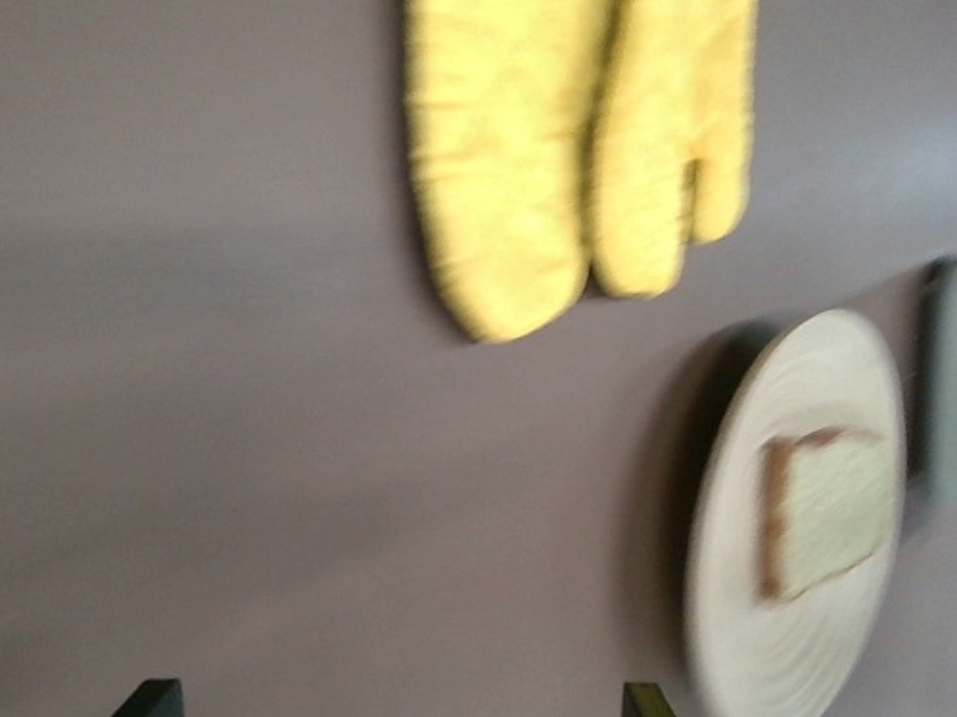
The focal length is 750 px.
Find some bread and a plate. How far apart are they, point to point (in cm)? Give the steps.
Bread: at (829, 484), depth: about 54.6 cm
Plate: at (773, 662), depth: about 53.4 cm
Offset across the image: about 13.6 cm
Depth offset = 54.6 - 53.4 = 1.2 cm
Total distance = sqrt(offset across the image^2 + depth offset^2) = sqrt(13.6^2 + 1.2^2) = 13.7 cm
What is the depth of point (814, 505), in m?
0.534
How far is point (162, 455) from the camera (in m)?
0.246
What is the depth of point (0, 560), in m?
0.218
